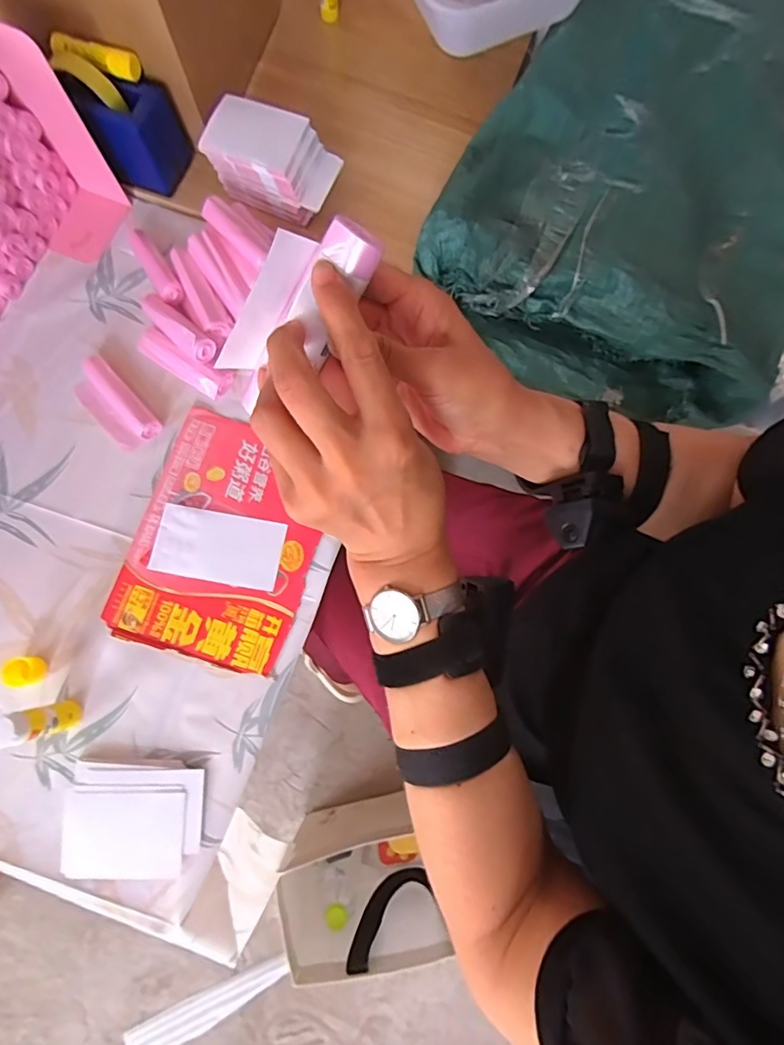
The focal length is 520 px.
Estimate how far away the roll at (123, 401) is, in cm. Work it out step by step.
Endpoints: (84, 361), (154, 438)
Real size ≈ 12.3 cm
Size in the image = √((154 - 84)² + (438 - 361)²) = 104 px
Depth = focal length · real size / size in the image = 520 · 12.3 / 104 = 61.5 cm
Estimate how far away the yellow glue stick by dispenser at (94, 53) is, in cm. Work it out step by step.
Endpoints: (49, 45), (143, 69)
Real size ≈ 11.1 cm
Size in the image = √((143 - 49)² + (69 - 45)²) = 97 px
Depth = focal length · real size / size in the image = 520 · 11.1 / 97 = 59.5 cm
